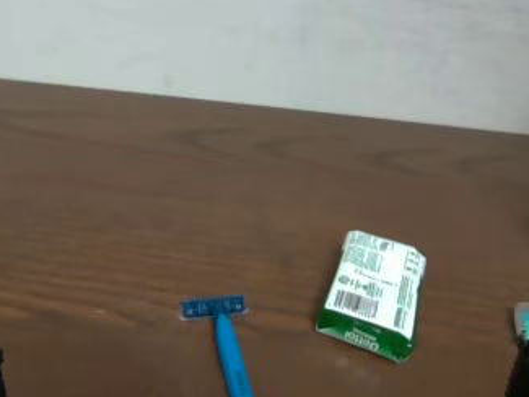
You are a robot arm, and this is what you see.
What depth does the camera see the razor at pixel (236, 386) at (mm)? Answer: Around 273 mm
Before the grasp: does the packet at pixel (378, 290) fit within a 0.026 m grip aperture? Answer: No
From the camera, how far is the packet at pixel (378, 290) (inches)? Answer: Around 12.9 in
